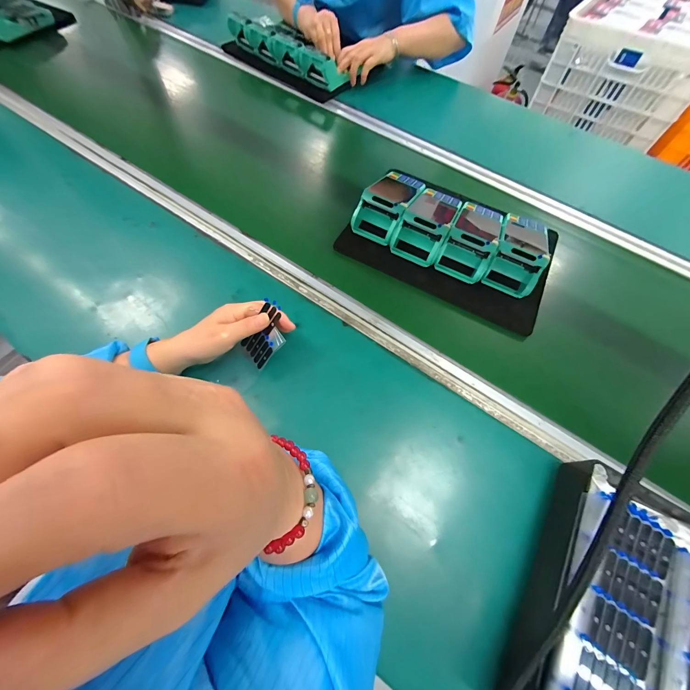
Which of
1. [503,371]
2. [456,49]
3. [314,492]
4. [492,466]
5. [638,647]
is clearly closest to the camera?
[314,492]

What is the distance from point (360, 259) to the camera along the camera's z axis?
0.51 meters

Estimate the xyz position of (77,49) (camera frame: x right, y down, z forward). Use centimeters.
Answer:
(-64.4, -71.3, 70.9)

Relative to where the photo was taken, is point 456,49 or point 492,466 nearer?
point 492,466

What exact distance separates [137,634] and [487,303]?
19.93 inches

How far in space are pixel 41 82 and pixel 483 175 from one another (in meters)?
1.12

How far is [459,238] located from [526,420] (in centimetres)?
28.2

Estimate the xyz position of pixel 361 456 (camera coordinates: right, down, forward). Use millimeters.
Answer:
(21, 142, 374)

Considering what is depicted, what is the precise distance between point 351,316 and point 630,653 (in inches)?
16.80

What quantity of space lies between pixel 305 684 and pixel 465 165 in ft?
2.57

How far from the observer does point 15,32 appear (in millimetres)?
711

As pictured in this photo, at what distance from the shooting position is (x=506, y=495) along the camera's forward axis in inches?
13.55

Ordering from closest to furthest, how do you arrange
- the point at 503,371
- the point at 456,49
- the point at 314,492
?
1. the point at 314,492
2. the point at 503,371
3. the point at 456,49

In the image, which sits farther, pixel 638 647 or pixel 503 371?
pixel 503 371

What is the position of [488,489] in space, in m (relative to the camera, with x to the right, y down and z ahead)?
(0.170, 0.172, 0.349)

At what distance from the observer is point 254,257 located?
1.580ft

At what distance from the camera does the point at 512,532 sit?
32.1 cm

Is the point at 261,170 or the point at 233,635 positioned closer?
the point at 233,635

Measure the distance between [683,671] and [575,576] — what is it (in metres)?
0.08

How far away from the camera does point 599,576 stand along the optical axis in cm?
26.4

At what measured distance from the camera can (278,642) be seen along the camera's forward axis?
16.4 centimetres

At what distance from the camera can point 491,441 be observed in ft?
1.25

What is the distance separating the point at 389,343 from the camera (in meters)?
0.43
